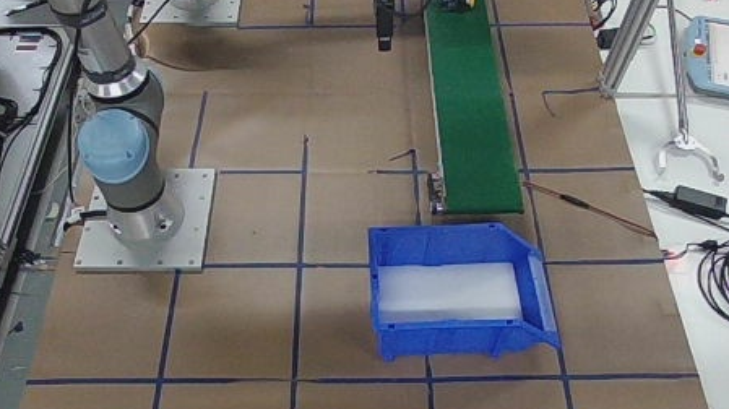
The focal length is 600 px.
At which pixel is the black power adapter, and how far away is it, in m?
(710, 203), 1.315 m
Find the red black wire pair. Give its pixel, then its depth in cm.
(570, 200), 125.6 cm
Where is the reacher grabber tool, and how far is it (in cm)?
(682, 140), 142.4 cm
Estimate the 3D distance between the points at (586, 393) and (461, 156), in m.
0.524
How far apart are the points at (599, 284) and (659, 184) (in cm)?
38.9
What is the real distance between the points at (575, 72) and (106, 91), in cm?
105.9
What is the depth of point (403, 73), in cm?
144.9
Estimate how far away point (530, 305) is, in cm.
107.3
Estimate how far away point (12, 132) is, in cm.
225.3
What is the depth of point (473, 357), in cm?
108.2
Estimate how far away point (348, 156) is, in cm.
131.7
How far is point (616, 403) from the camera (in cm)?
103.3
